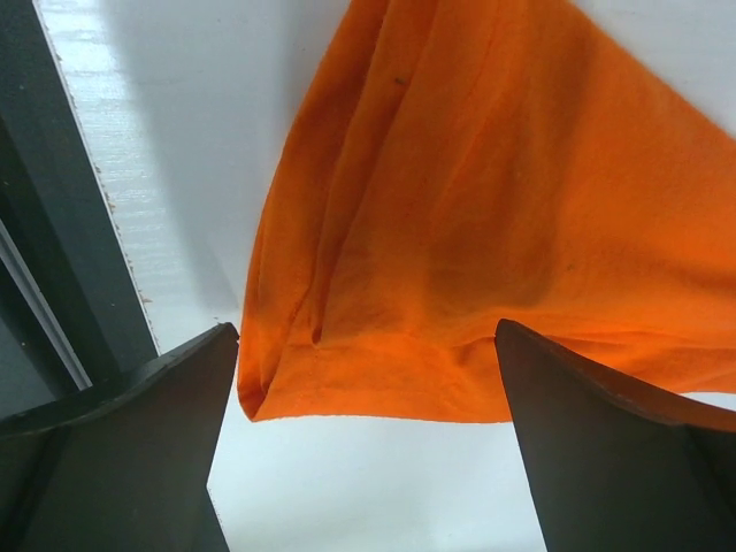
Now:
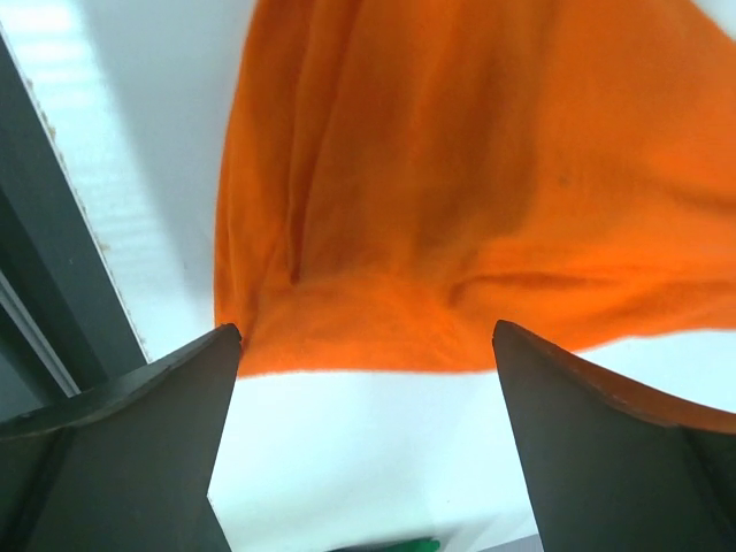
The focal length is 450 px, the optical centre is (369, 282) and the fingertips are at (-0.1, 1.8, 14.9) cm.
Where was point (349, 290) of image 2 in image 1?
[365, 347]
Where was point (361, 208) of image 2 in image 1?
[382, 281]
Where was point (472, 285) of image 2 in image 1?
[481, 346]
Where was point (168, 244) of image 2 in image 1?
[202, 300]
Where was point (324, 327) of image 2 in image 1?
[339, 377]
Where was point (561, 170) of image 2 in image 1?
[570, 256]
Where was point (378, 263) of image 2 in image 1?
[395, 325]
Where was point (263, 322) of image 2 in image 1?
[284, 373]
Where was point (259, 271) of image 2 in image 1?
[283, 328]
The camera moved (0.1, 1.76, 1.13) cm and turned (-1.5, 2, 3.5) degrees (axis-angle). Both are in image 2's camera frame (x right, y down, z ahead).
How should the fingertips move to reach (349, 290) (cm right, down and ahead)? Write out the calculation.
In image 1: (365, 347)
Lens distortion: small
With the camera's turn undone = (365, 347) rotated by (1.5, -2, -3.5) degrees = (353, 336)
Disparity in y = 336 - 290 = 46 px
Pixels from centre = 336 - 282 = 54 px
Depth = (focal length * move down - pixels from centre * move ahead) / disparity = (450 * 1.76 - 54 * 1.13) / 46 = (792 - 61.02) / 46 = 730.98 / 46 = 15.9 cm
Right of the camera = (x - centre x) * depth / focal length = (349 - 369) * 15.9 / 450 = -0.7 cm
Down from the camera = (y - centre y) * depth / focal length = (290 - 282) * 15.9 / 450 = 0.3 cm
From the fingertips = (right, down, depth) - fingertips = (-0.7, 0.3, 15.9) - (-0.1, 1.8, 14.9) = (-0.6, -1.5, 1.0) cm
Is that point where the fingertips would close? no
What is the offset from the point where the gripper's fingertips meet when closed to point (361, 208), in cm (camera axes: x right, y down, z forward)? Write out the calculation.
In image 1: (382, 281)
Lens distortion: small
With the camera's turn undone = (382, 281) rotated by (1.5, -2, -3.5) degrees = (366, 269)
Disparity in y = 269 - 208 = 61 px
Pixels from centre = 269 - 282 = -13 px
Depth = (focal length * move down - pixels from centre * move ahead) / disparity = (450 * 1.76 - (-13) * 1.13) / 61 = (792 - (-14.69)) / 61 = 806.69 / 61 = 13.2 cm
Right of the camera = (x - centre x) * depth / focal length = (361 - 369) * 13.2 / 450 = -0.2 cm
Down from the camera = (y - centre y) * depth / focal length = (208 - 282) * 13.2 / 450 = -2.2 cm
From the fingertips = (right, down, depth) - fingertips = (-0.2, -2.2, 13.2) - (-0.1, 1.8, 14.9) = (-0.1, -4.0, -1.7) cm
Is that point where the fingertips would close? no
